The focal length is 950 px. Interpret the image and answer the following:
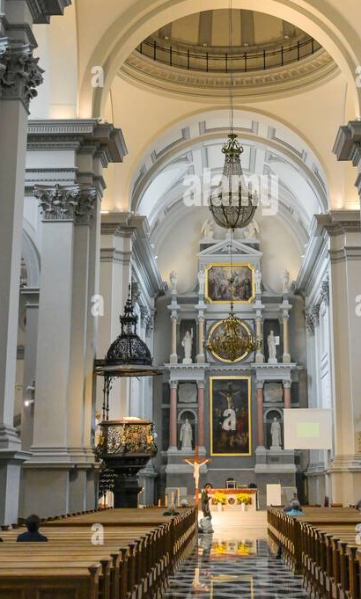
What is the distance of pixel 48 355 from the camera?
46.0ft

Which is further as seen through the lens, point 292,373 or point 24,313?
point 292,373

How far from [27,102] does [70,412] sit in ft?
18.2

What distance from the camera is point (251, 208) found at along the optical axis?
18854 millimetres

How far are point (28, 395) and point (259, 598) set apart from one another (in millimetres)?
6883

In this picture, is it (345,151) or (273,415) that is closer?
(345,151)

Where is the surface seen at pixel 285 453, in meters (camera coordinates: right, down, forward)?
(3.60, 5.23, 32.68)

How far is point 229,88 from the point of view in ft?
71.6

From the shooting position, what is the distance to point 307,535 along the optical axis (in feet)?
34.2

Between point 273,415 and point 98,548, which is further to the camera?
point 273,415

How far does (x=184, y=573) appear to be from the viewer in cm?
1290

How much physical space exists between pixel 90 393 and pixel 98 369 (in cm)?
126

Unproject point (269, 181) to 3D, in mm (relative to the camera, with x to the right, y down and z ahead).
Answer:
(3034, -4007, 31964)

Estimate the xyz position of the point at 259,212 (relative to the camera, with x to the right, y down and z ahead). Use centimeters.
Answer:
(293, -324, 3510)

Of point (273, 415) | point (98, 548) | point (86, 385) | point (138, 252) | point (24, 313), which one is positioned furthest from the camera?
point (273, 415)

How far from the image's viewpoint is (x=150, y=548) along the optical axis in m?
8.55

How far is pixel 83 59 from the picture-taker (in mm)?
15429

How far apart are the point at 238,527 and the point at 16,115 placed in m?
16.1

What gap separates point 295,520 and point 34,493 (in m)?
3.75

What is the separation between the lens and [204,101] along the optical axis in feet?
72.1

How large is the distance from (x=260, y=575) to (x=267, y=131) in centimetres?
1468

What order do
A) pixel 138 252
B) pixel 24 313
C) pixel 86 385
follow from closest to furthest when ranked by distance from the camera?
1. pixel 86 385
2. pixel 24 313
3. pixel 138 252

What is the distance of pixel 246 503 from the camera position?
2805 cm
